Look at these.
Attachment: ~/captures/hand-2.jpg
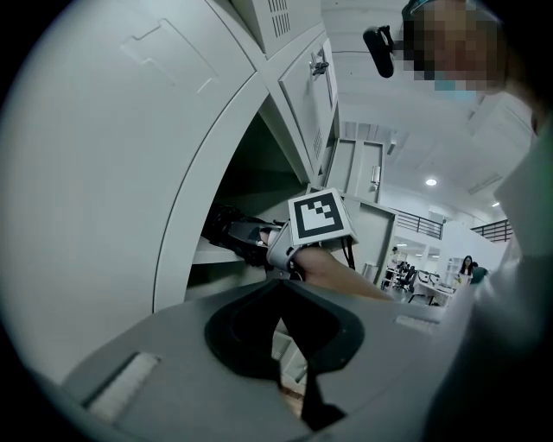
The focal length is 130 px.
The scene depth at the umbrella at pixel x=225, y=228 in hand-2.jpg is 0.217 meters.
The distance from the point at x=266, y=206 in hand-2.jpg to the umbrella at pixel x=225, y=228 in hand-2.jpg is 0.185 meters.
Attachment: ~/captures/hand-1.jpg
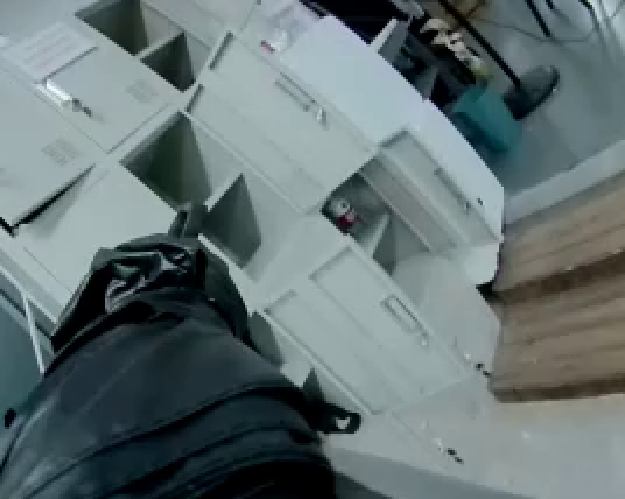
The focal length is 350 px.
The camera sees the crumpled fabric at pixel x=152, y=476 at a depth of 0.060 meters.
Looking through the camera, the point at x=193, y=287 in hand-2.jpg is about 0.354 meters away.
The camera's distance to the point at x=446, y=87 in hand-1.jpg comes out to 2.080 meters.
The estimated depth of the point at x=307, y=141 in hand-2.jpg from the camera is 0.235 meters.
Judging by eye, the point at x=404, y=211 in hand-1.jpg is 1.151 meters from the camera.
